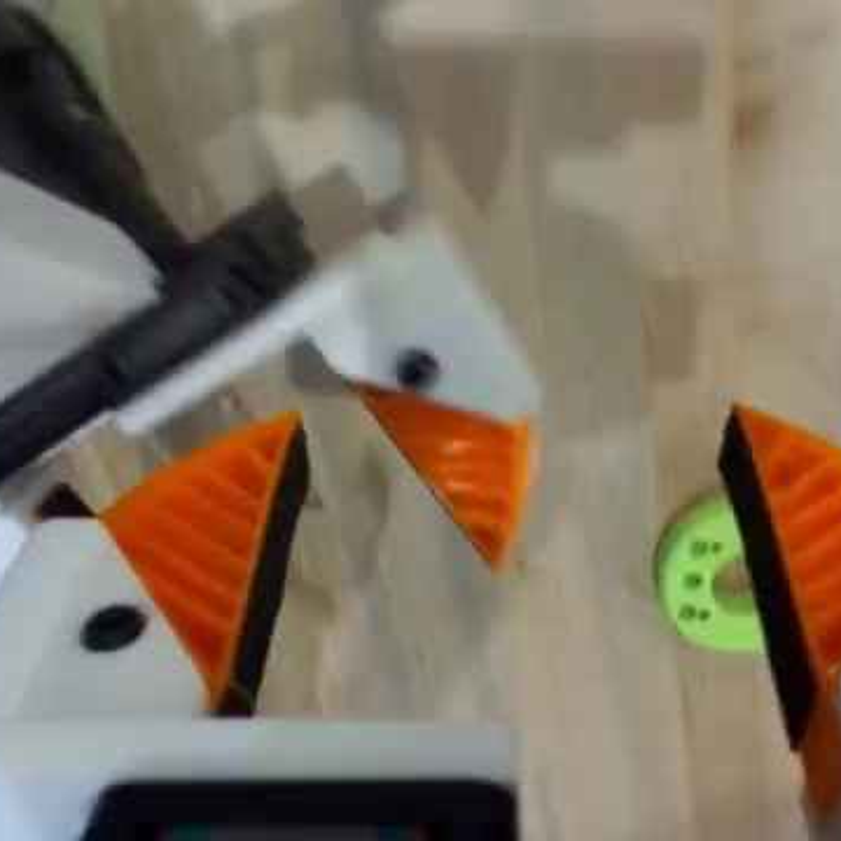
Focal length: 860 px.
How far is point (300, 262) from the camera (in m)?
0.21
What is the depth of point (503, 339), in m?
0.21
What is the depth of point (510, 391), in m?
0.22
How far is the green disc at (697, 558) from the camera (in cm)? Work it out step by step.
True size ≈ 7.7 cm
Opposite edges: (687, 509), (718, 648)
Apparent size = √((718 - 687)² + (648 - 509)²) = 142 px
Distance from the camera = focal length · true size / apparent size = 860 · 7.7 / 142 = 46.6 cm
